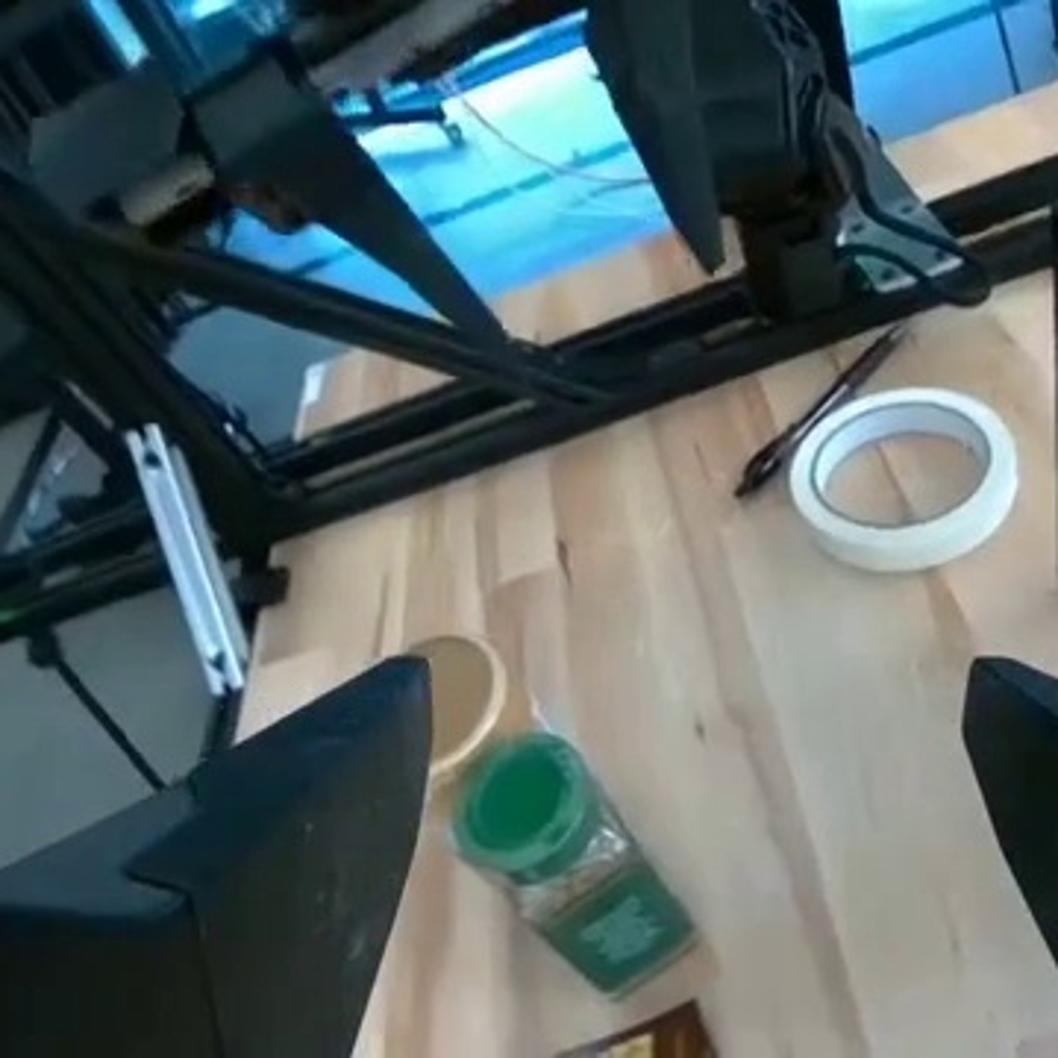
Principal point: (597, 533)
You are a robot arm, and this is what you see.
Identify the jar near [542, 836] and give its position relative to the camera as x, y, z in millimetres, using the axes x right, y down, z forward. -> (-21, 87, 273)
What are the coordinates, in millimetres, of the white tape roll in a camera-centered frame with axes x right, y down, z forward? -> (119, 7, 421)
